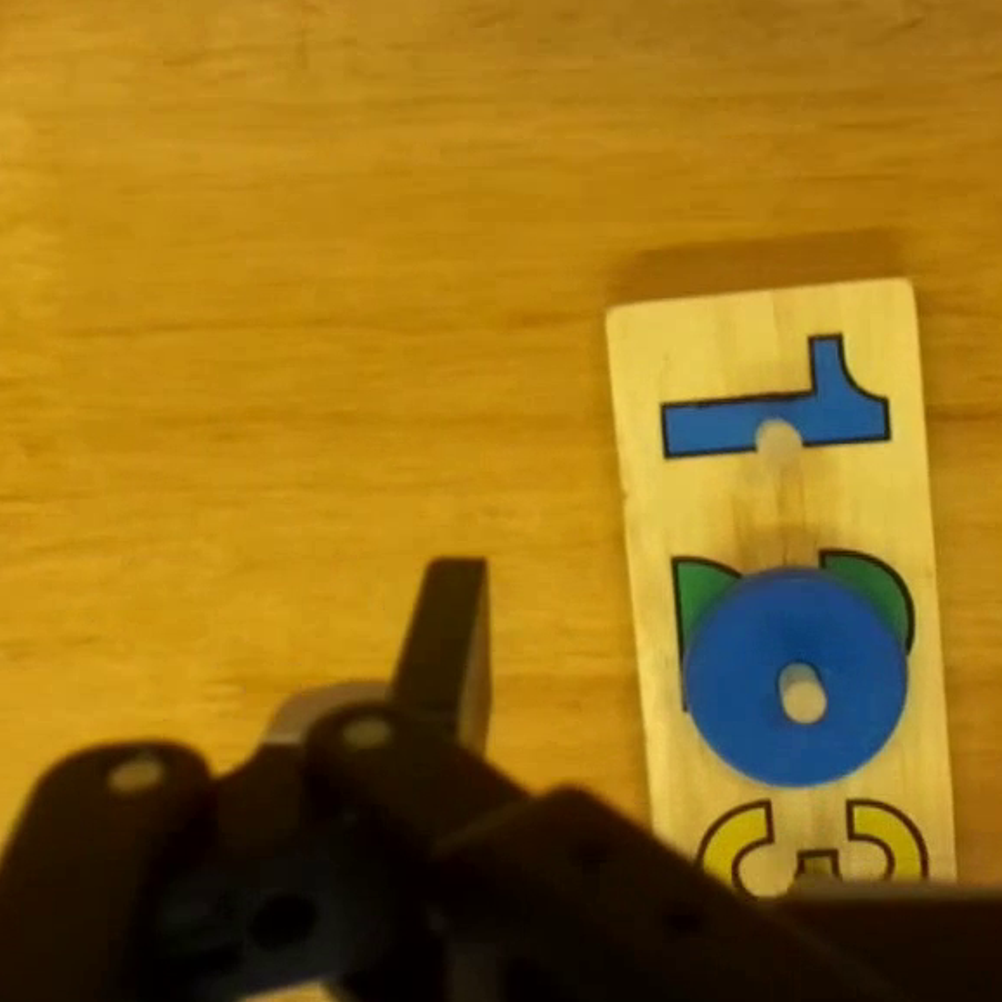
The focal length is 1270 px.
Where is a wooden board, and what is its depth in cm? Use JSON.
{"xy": [756, 373], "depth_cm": 23.2}
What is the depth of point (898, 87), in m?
0.23
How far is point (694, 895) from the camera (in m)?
0.09
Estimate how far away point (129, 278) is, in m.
0.24
